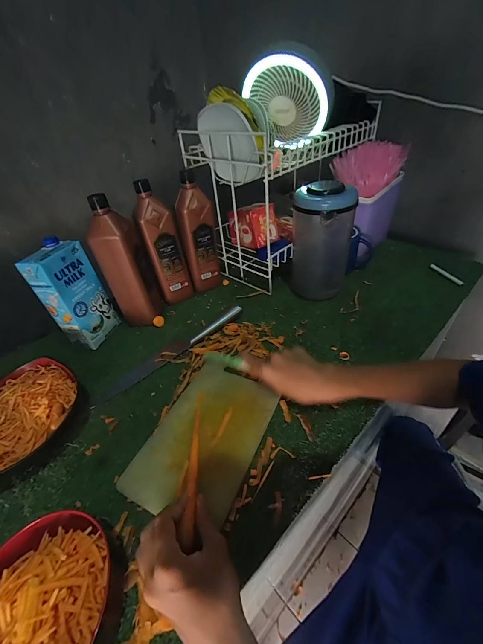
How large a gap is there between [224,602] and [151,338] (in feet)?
1.428

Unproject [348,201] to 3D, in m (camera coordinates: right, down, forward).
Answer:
(0.188, -0.213, 0.489)

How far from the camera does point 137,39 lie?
1.033m

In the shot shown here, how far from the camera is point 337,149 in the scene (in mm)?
646

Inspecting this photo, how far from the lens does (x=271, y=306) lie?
63.0 cm

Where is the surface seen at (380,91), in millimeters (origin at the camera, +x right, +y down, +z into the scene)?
(310, -516, 622)

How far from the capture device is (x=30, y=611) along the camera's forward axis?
0.233m

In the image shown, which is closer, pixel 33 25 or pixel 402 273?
pixel 402 273

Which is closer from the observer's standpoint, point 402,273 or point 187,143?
point 187,143

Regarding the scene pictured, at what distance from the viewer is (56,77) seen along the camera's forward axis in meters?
1.020

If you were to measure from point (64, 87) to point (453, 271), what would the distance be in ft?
4.754

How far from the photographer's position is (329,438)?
1.244 feet

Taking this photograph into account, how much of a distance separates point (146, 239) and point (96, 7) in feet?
3.106

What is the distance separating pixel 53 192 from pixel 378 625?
1.474 meters

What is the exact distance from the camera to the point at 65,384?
44.3cm

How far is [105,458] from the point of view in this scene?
396 mm

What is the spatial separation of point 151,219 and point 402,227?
0.746 m

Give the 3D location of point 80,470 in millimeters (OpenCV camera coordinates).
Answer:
(-225, 206, 388)

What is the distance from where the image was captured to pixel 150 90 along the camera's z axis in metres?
1.174

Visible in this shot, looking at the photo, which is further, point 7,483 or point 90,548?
point 7,483

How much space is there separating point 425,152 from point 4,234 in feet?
4.566

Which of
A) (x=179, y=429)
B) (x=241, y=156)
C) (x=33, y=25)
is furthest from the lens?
(x=33, y=25)

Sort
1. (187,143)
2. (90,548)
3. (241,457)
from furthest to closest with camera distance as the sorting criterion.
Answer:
(187,143) > (241,457) > (90,548)
